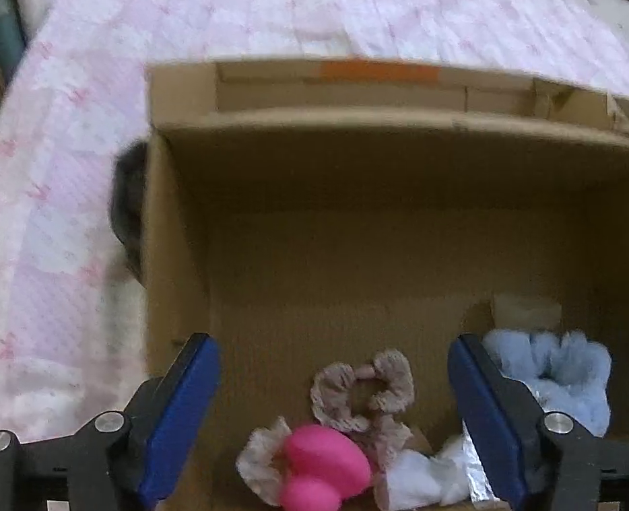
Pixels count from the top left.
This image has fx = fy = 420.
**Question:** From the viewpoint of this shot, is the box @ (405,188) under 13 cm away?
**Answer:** No.

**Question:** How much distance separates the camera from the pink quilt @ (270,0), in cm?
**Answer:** ~56.0 cm.

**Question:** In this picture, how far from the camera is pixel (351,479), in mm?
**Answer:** ~173 mm.

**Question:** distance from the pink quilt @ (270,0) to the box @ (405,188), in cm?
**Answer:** ~51.0 cm.

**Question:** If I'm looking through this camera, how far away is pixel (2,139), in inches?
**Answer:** ~12.1 in.

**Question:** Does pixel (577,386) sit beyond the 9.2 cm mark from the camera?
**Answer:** Yes.

